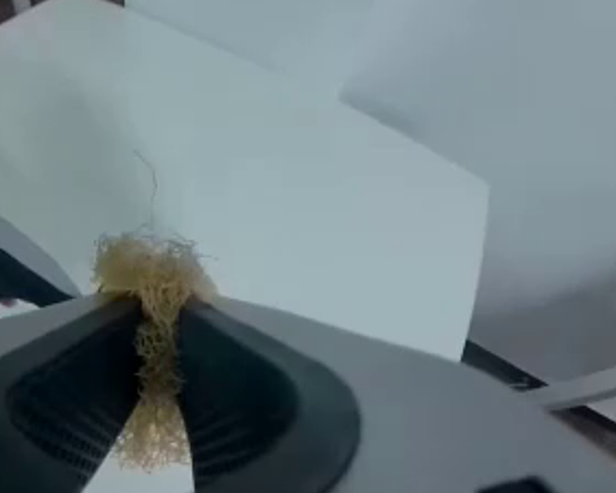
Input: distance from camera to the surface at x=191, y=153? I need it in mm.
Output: Maybe 351 millimetres.
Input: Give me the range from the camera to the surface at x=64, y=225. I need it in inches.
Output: The surface at x=64, y=225 sits about 10.6 inches away.
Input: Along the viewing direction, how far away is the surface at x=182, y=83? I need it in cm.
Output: That's 38.4 centimetres.
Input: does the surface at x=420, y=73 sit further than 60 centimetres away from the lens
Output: No.
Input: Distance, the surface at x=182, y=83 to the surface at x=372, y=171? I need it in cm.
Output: My estimate is 27.5 centimetres.
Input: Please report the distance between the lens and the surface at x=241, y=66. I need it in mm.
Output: That's 432 millimetres.
